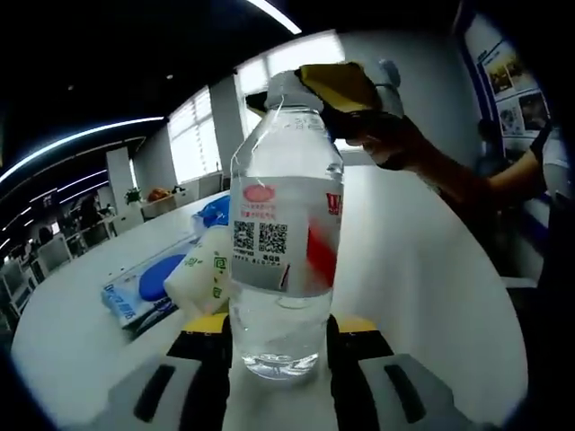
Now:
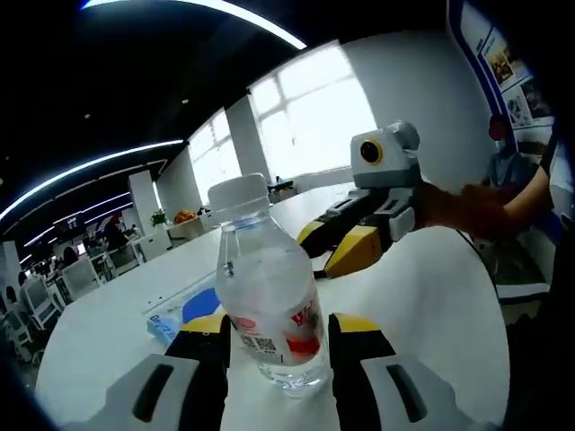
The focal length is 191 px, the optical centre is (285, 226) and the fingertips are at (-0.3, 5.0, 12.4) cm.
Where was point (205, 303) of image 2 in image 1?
[164, 270]
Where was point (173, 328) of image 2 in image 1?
[127, 299]
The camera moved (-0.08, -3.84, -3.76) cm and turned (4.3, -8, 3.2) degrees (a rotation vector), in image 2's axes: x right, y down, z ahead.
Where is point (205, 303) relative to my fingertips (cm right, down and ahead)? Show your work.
Match in image 1: (164, 270)
Lens distortion: too large to triangulate
Estimated depth: about 27.6 cm
Right of the camera: about -13.1 cm
Down from the camera: about 12.5 cm
Offset = (right, down, depth) - fingertips = (-13.1, 12.5, 27.6) - (-0.3, 5.0, 12.4) = (-12.8, 7.5, 15.2) cm
Between the fingers? no
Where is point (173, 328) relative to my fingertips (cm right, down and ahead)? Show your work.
Match in image 1: (127, 299)
Lens distortion: too large to triangulate
Estimated depth: about 22.0 cm
Right of the camera: about -16.7 cm
Down from the camera: about 15.2 cm
Offset = (right, down, depth) - fingertips = (-16.7, 15.2, 22.0) - (-0.3, 5.0, 12.4) = (-16.4, 10.2, 9.6) cm
Between the fingers? no
